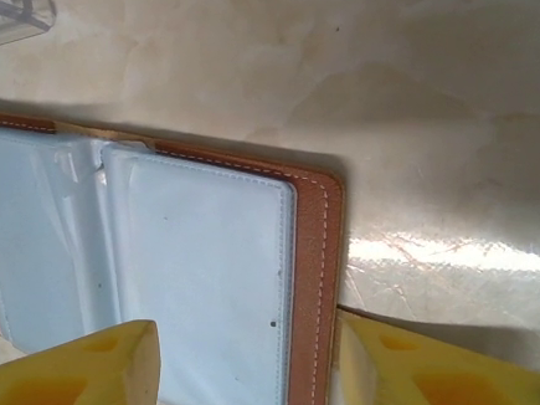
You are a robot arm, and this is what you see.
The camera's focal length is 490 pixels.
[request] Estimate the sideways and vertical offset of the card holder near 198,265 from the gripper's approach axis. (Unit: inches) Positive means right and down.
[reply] (-0.6, 0.8)
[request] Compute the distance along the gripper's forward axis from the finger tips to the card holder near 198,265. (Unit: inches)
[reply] 2.0
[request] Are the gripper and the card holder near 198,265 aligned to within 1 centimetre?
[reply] no
